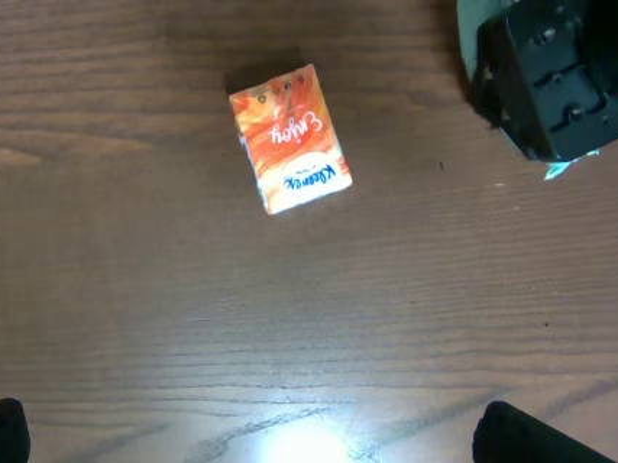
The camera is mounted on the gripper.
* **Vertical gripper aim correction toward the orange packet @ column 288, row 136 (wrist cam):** up
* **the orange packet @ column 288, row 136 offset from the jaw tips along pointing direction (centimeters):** 20
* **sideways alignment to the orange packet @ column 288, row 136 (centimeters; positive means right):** 2
